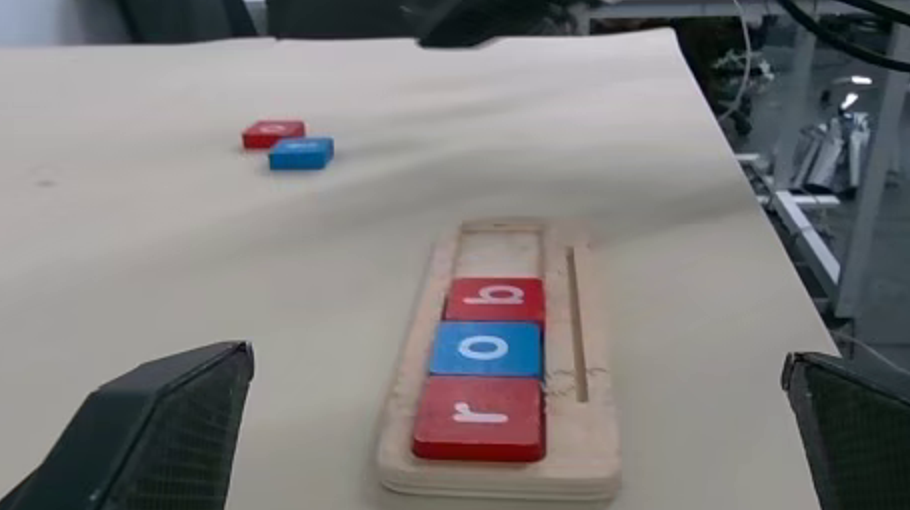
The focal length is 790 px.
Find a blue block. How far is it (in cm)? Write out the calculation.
Position in the image: (469, 349)
Edges: (435, 350), (541, 350)
Span in the image = 541 - 435 = 106 px
Real span ≈ 3.0 cm
Distance from the camera = focal length · real span / span in the image = 790 · 3.0 / 106 = 22.4 cm
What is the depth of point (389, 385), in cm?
24.5
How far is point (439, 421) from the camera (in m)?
0.20
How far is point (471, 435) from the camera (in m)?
0.19
